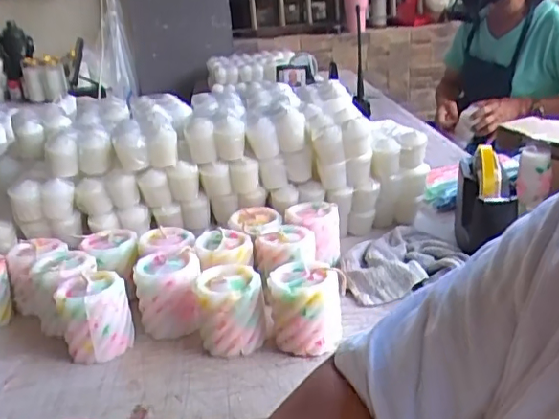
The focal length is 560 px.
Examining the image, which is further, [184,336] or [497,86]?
[497,86]

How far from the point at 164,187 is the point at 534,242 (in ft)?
1.693

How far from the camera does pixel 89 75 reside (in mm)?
2046

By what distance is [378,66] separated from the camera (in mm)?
2262

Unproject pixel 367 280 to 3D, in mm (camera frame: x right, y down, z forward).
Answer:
(101, 82, 646)

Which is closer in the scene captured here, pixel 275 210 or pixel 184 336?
pixel 184 336

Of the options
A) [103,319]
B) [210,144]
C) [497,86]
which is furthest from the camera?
[497,86]

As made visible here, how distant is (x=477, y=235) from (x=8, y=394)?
518 millimetres

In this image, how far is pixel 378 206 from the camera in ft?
2.633

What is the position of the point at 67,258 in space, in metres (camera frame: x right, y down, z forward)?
(-0.233, 0.054, 0.617)

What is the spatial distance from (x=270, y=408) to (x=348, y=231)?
36.8cm

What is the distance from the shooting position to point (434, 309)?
0.293m

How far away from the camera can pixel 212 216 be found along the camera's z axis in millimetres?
730

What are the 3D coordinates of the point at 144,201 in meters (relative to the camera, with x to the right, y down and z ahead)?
(-0.171, -0.010, 0.708)

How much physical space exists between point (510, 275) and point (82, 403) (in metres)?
0.406

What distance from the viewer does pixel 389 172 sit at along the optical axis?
2.540ft

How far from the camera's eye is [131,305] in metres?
0.581

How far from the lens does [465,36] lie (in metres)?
1.632

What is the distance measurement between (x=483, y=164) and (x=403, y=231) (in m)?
0.136

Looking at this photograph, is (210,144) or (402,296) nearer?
(402,296)

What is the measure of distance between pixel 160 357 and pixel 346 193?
13.55 inches

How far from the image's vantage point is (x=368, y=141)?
2.402 ft

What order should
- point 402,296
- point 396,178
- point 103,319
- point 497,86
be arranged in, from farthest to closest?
1. point 497,86
2. point 396,178
3. point 402,296
4. point 103,319
